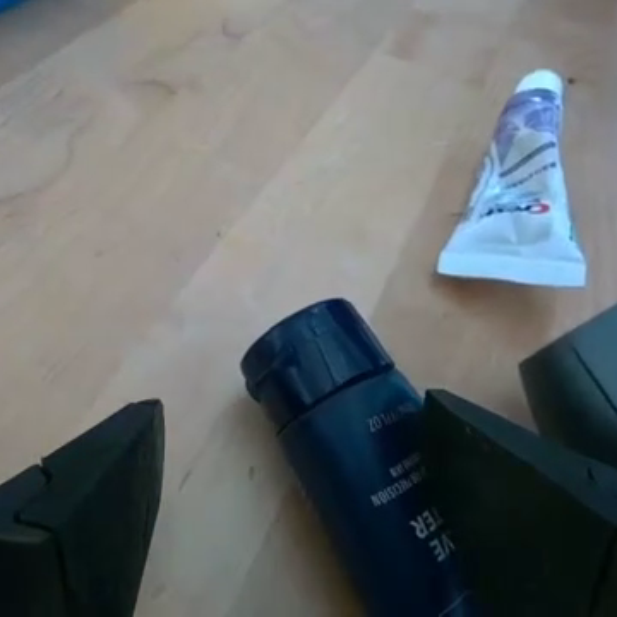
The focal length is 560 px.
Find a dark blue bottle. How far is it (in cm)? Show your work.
Position in the image: (362, 455)
Edge pixels: (309, 494), (421, 435)
Size in pixels = sqrt((421 - 309)**2 + (494 - 435)**2) = 127 px
True size ~ 2.4 cm
Distance from the camera = focal length * true size / size in pixels = 560 * 2.4 / 127 = 10.6 cm
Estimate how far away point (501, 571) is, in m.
0.079
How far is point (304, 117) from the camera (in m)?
0.189
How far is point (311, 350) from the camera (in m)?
0.110
